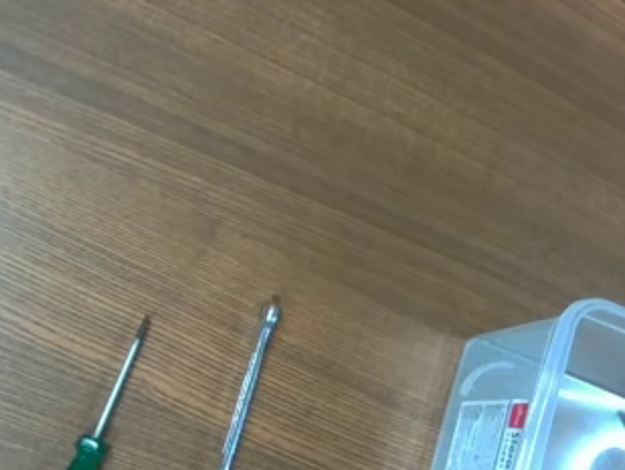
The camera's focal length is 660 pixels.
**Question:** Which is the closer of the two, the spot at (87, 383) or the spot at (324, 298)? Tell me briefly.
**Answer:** It looks like the spot at (87, 383) is nearer.

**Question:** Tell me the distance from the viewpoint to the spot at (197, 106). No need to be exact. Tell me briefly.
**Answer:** It's roughly 37 cm from the lens.

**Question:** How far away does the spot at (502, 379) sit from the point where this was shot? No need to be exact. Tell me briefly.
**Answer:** Approximately 33 cm.

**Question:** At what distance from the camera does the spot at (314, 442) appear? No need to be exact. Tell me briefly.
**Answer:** 35 cm, roughly.

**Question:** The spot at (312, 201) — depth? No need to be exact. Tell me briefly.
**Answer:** 38 cm.

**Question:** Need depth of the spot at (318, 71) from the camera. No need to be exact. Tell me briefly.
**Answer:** Around 40 cm.

